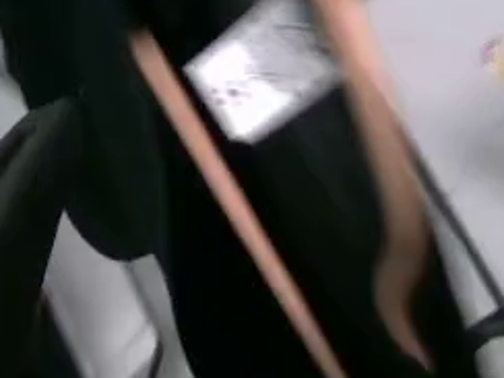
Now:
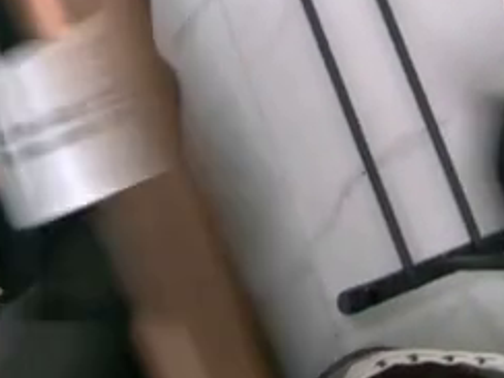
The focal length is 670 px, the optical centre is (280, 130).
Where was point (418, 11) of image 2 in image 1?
[410, 90]
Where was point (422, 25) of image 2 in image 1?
[416, 103]
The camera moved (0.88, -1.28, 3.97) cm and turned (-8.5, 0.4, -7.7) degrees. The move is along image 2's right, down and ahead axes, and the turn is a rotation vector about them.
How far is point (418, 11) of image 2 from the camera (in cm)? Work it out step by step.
Same point in image 1: (410, 90)
Lens distortion: small
Corrected for the turn = (410, 90) rotated by (8.5, -0.4, 7.7) degrees = (418, 7)
Disparity in y = 7 - 11 = -4 px, too small to triangulate
Depth ≈ 129.5 cm
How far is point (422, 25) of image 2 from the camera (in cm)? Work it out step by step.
Same point in image 1: (416, 103)
Lens distortion: small
Corrected for the turn = (416, 103) rotated by (8.5, -0.4, 7.7) degrees = (422, 21)
Disparity in y = 21 - 25 = -4 px, too small to triangulate
Depth ≈ 129.0 cm
